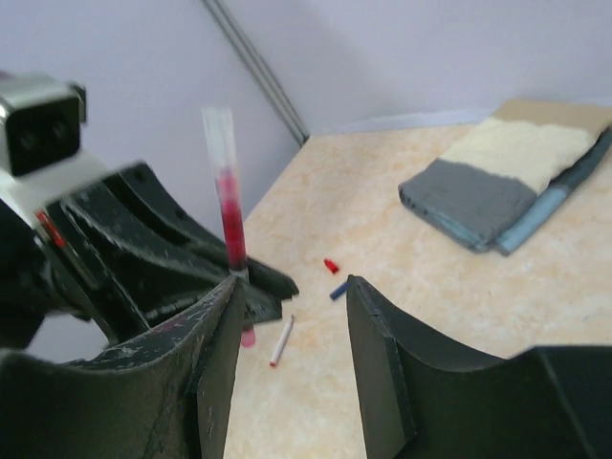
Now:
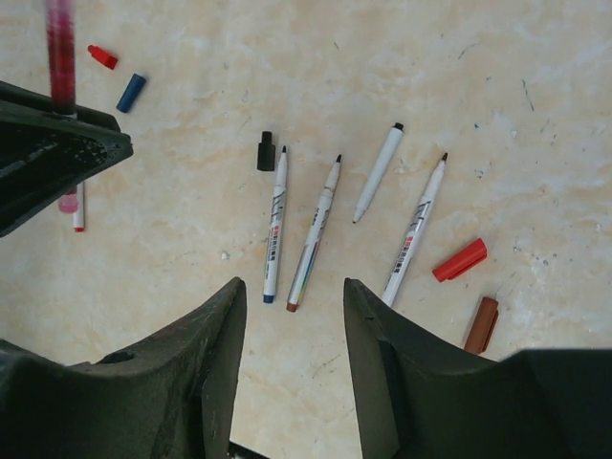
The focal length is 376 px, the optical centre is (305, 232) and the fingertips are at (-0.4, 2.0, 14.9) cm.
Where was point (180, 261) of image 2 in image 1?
[336, 409]
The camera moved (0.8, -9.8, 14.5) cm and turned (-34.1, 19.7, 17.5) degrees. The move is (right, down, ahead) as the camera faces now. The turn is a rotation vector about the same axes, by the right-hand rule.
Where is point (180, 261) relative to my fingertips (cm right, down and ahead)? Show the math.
In image 1: (336, 409)
Lens distortion: small
With the camera's turn undone = (336, 409) rotated by (34.1, -19.7, -17.5) degrees = (221, 179)
Shift in y = 179 - 261 = -82 px
Pixels from centre = 179 - 232 = -53 px
Depth = (focal length * move down - pixels from centre * move ahead) / shift = (376 * (-9.8) - (-53) * 14.5) / (-82) = (-3684.8 - (-768.5)) / (-82) = -2916.3 / (-82) = 35.6 cm
Right of the camera = (x - centre x) * depth / focal length = (180 - 305) * 35.6 / 376 = -11.8 cm
Down from the camera = (y - centre y) * depth / focal length = (261 - 232) * 35.6 / 376 = 2.7 cm
From the fingertips = (right, down, depth) - fingertips = (-11.8, 2.7, 35.6) - (-0.4, 2.0, 14.9) = (-11.4, 0.7, 20.7) cm
Is that point where the fingertips would close? no
